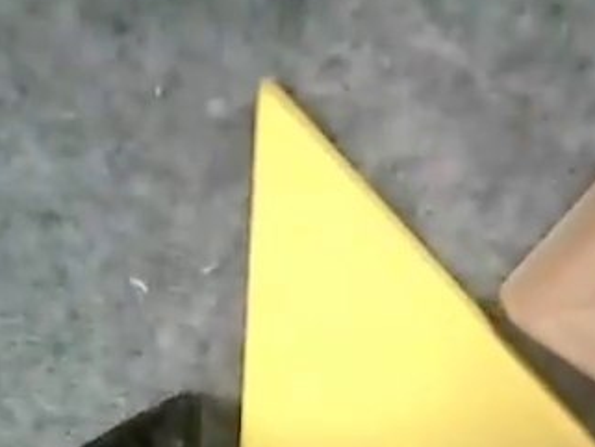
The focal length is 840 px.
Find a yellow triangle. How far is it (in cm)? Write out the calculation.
Location: (382, 394)
Edges: (243, 374), (547, 387)
Size in pixels = √((547 - 243)² + (387 - 374)²) = 304 px
Actual size ≈ 4.6 cm
Distance from the camera = focal length · actual size / size in pixels = 840 · 4.6 / 304 = 12.7 cm
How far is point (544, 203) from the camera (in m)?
0.12
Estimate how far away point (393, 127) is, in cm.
11.6
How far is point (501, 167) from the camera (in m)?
0.12
